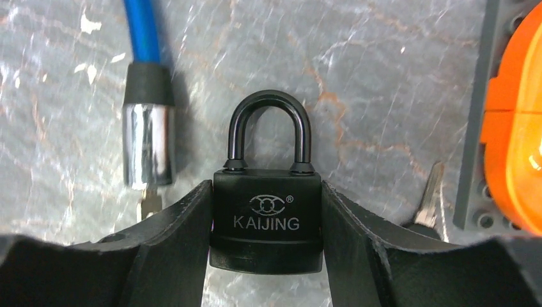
Width of the black padlock near (266, 236) please. Answer in a sentence. To fit around the black padlock near (266, 236), the fingers should spread 51 mm.
So how far is the black padlock near (266, 236) from the black shackle near (270, 97)? Answer in a sentence. Between the black padlock near (266, 236) and the black shackle near (270, 97), the distance is 68 mm.
How long is the black padlock near (266, 236) at its longest point? Answer in a sentence. Taking its longest dimension, the black padlock near (266, 236) measures about 89 mm.
